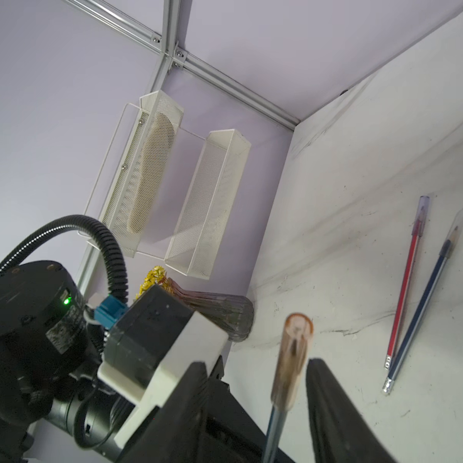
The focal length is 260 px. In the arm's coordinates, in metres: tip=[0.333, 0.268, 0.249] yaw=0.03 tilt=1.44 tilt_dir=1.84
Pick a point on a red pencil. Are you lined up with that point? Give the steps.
Red pencil: pixel (418, 224)
Spot straight below the gripper: (287, 381)
Gap right in the picture: about 0.002 m
Gap up in the picture: about 0.196 m
Picture right, in the arm's axes = (cos(yaw), sin(yaw)) = (cos(0.03), sin(0.03)) = (1.000, 0.030)
Picture up, in the arm's axes = (-sin(yaw), cos(yaw)) = (-0.030, 1.000)
Move = gap right * picture right + gap up * picture up = 0.002 * (1.000, 0.030) + 0.196 * (-0.030, 1.000) = (-0.004, 0.196) m
Target = tip + move = (0.333, 0.268) + (-0.004, 0.196) = (0.329, 0.464) m
Distance to move = sqrt((-0.004)^2 + 0.196^2) = 0.196 m
Lined up (within 0.02 m)? 0.196 >= 0.02, so no
